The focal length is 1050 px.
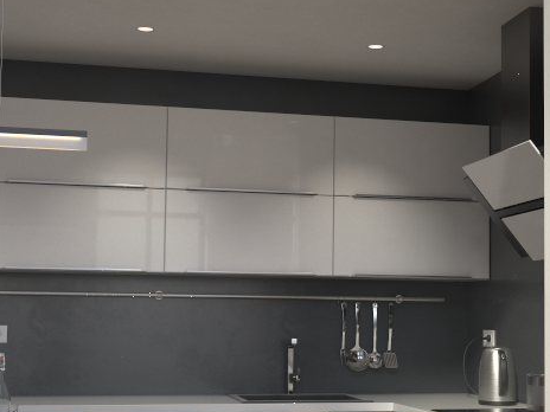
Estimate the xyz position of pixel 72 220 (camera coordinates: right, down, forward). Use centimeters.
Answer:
(-94, 7, 496)

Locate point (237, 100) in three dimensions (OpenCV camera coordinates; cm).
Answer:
(-19, -55, 549)

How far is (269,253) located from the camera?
5.12 meters

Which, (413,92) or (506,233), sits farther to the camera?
(413,92)

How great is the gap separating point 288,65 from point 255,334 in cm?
137

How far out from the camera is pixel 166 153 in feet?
16.7

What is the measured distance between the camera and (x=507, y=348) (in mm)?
4785

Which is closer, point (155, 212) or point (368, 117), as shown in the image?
point (155, 212)

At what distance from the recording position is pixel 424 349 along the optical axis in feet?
18.2

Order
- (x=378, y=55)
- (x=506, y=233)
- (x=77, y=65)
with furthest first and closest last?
(x=77, y=65)
(x=378, y=55)
(x=506, y=233)

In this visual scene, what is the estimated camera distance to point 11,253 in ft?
16.1

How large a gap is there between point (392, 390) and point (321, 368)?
0.40 metres

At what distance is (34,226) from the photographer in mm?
4928

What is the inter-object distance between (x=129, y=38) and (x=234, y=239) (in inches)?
41.6

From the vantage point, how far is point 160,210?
504 centimetres

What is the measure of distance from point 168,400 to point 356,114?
71.6 inches

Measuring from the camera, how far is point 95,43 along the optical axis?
16.3 feet

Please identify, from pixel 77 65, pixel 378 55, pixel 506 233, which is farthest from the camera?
pixel 77 65

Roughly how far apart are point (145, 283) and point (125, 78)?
3.42 feet

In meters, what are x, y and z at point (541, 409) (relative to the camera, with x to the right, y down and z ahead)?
(1.03, 0.79, 3.99)

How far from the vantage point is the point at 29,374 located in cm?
516

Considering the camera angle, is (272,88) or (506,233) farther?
(272,88)

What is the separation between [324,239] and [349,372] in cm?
77
